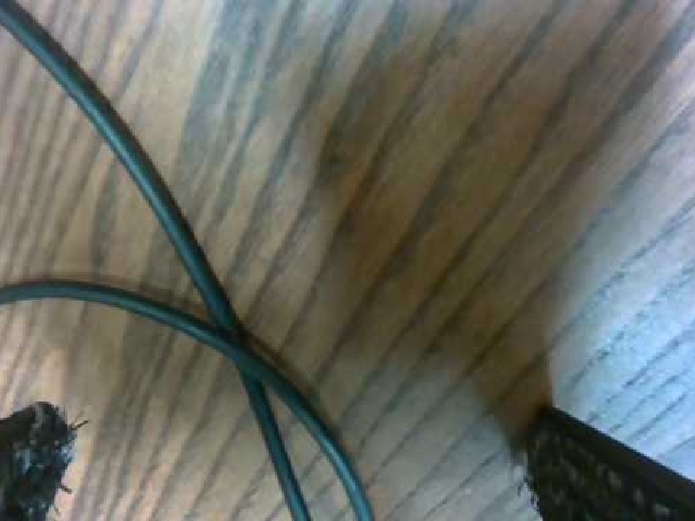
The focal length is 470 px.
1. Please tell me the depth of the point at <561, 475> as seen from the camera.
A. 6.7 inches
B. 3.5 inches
B.
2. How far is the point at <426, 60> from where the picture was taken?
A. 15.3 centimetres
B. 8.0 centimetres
B.
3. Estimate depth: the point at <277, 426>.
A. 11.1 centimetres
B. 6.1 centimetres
A.
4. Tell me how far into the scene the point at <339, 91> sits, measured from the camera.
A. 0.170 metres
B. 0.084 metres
B.
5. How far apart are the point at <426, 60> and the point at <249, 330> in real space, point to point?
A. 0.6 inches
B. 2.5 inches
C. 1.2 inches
B.
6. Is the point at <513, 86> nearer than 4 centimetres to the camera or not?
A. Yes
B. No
B.
